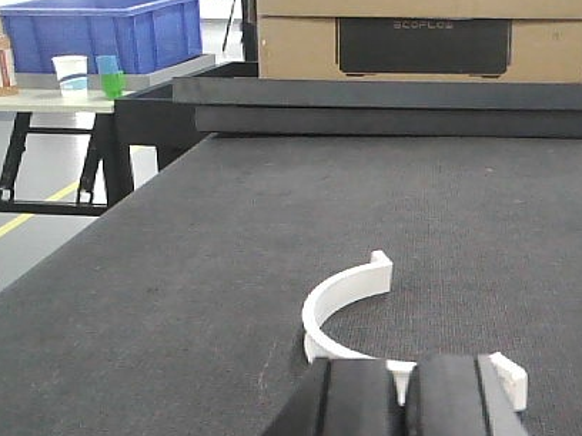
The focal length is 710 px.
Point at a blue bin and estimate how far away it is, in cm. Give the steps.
Location: (146, 27)
Opposite edges: (6, 32), (200, 32)
Span in pixels = 200 − 6 = 194 px
True span ≈ 44.9 cm
Depth = focal length × true span / span in pixels = 710 × 44.9 / 194 = 164.3 cm
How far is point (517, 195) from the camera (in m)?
0.753
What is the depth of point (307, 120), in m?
1.007
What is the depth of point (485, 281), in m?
0.552
